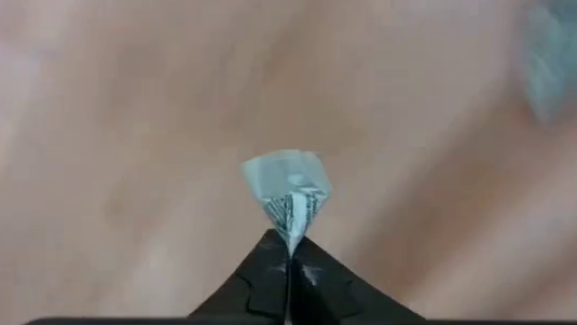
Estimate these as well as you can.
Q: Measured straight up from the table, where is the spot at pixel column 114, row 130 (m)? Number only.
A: 0.000
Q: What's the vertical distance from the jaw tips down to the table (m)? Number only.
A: 0.029
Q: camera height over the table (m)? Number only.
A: 0.125
